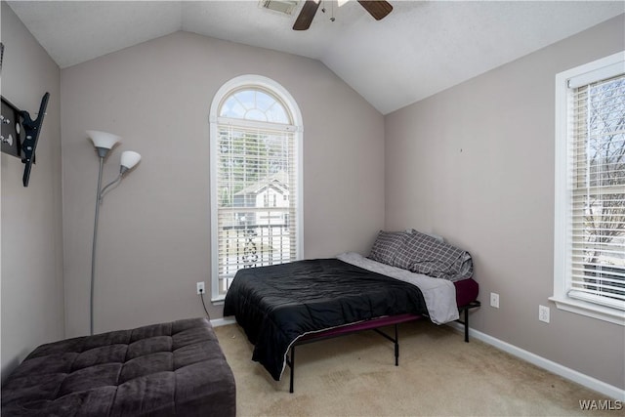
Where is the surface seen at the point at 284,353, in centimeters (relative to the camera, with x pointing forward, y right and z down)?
(196, -18, 92)

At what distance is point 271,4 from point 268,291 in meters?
2.36

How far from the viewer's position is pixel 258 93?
136 inches

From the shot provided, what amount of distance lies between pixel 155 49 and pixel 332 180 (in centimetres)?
224

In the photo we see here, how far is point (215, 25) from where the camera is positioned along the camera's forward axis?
293cm

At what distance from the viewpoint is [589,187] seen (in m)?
2.14

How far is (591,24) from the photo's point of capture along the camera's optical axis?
6.79ft

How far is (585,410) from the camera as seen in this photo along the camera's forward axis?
1864 mm

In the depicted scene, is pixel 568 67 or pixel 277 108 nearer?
pixel 568 67

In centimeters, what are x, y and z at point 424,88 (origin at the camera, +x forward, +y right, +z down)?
(329, 120, -129)

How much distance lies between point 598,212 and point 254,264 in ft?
9.72

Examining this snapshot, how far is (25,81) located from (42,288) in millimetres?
1390

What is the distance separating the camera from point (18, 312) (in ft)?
5.85

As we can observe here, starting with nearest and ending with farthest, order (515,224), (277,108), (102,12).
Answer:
(102,12) < (515,224) < (277,108)

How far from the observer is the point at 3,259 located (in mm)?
1634

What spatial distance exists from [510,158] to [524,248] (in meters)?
0.75

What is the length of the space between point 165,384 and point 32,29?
7.81 ft

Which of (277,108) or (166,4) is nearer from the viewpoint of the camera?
(166,4)

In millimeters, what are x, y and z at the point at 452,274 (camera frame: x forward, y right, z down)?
(2830, 1290, 611)

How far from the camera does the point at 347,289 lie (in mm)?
2461

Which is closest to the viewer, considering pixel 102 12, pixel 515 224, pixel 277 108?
pixel 102 12

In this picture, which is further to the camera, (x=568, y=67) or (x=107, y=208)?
(x=107, y=208)

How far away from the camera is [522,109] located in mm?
2496
